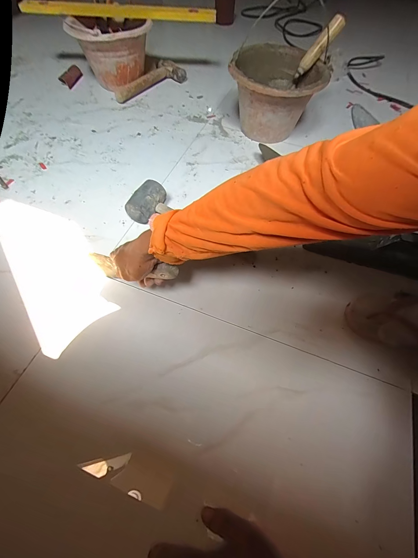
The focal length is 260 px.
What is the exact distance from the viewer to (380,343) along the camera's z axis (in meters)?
0.458

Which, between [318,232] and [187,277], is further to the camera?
[187,277]

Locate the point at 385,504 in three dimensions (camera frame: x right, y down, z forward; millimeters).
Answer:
(234, 299, 342)

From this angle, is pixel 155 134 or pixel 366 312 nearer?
pixel 366 312

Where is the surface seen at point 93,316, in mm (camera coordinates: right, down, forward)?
(-211, 68, 472)

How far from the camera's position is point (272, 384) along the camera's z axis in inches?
16.55

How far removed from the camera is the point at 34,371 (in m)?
0.419

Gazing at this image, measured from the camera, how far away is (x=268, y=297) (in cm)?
50.0

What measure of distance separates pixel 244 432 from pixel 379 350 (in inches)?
10.95

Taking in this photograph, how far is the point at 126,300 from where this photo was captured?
1.604 ft

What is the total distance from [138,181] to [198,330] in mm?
431

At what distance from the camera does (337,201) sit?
20.9 centimetres

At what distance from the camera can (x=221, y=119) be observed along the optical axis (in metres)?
0.844

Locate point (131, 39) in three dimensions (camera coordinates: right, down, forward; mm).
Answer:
(-239, -739, 797)

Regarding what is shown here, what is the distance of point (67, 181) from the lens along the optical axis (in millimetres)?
658

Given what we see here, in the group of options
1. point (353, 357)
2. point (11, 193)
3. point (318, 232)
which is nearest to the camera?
point (318, 232)

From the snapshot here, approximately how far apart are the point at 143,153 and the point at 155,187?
0.235 m

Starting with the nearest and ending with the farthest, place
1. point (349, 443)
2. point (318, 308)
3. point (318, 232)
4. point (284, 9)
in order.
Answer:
point (318, 232) < point (349, 443) < point (318, 308) < point (284, 9)

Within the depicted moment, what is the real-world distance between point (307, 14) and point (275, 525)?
2.106 m

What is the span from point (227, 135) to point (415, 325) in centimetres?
69.3

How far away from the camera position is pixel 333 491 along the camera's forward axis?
0.351 m

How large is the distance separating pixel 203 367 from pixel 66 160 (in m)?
0.664

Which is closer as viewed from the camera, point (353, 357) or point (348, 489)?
point (348, 489)
